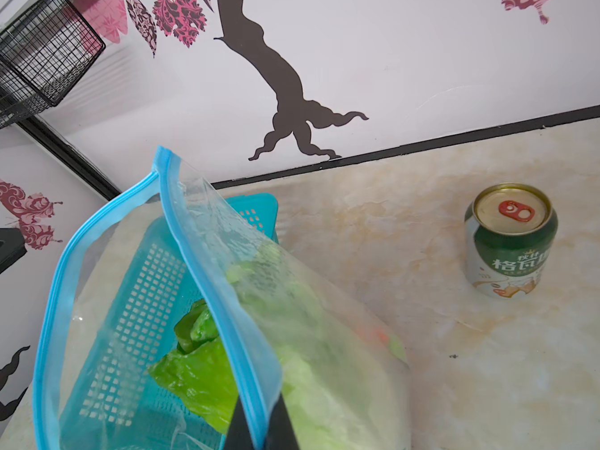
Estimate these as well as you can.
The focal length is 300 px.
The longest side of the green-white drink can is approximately 4.4 in.
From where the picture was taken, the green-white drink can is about 10.1 in away.
